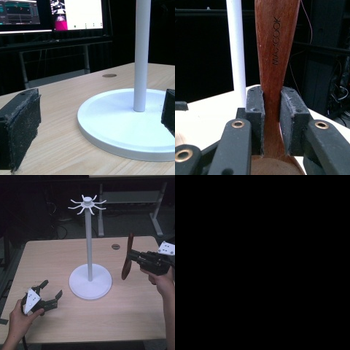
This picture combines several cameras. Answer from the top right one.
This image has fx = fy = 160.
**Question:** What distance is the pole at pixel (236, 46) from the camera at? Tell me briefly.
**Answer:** Looks like 236 millimetres.

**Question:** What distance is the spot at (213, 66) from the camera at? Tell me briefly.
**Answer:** Looks like 1177 millimetres.

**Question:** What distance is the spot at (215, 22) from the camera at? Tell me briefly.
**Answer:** Looks like 1083 millimetres.

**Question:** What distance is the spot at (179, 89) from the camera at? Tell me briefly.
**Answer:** Looks like 1098 millimetres.

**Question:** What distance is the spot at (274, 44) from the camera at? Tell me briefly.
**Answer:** Looks like 77 millimetres.

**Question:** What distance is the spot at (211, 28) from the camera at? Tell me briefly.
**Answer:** Looks like 1081 millimetres.

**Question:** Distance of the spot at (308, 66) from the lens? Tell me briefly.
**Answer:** About 1434 millimetres from the camera.

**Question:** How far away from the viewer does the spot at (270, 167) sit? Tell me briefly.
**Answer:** Looks like 92 millimetres.

